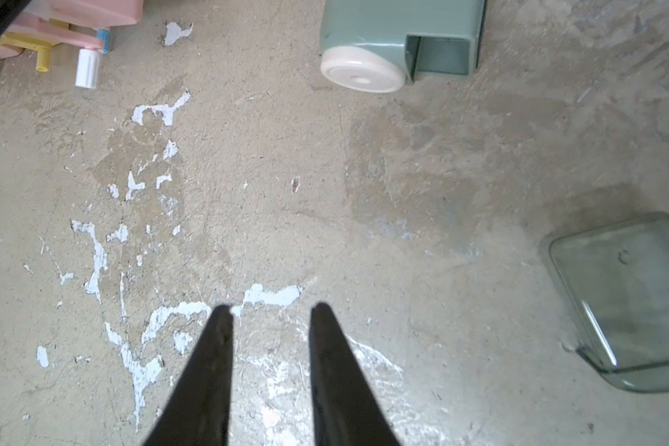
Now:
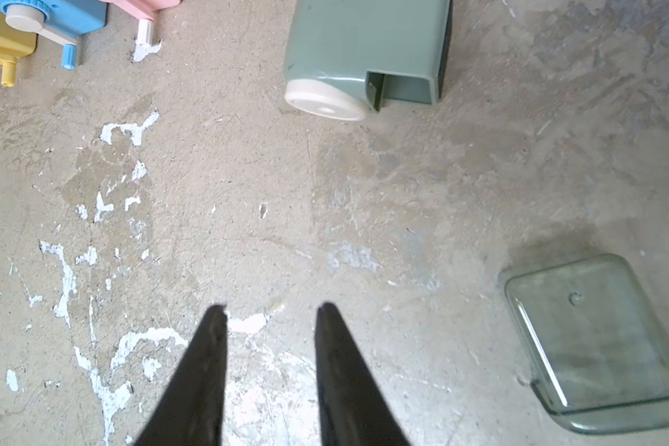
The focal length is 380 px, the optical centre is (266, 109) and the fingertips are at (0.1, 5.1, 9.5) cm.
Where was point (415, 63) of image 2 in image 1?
[456, 23]
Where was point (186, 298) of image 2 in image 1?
[218, 272]
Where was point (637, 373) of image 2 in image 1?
out of view
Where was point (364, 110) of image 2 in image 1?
[401, 78]
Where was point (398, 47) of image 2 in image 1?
[438, 9]
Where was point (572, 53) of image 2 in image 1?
[612, 20]
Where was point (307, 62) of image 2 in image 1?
[345, 29]
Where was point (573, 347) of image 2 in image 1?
[622, 312]
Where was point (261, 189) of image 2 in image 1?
[293, 164]
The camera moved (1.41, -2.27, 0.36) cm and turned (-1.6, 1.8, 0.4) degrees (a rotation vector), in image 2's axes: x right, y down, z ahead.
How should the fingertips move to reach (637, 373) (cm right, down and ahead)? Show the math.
Same point in image 1: out of view, so can't triangulate
Depth by eye ~ 14.7 cm
Right of the camera ~ 14.4 cm
Down from the camera ~ 9.6 cm
Offset = (right, down, depth) - fingertips = (14.4, 9.6, 14.7) - (0.1, 5.1, 9.5) = (14.3, 4.5, 5.2) cm
Would the fingertips close on that exact spot? no
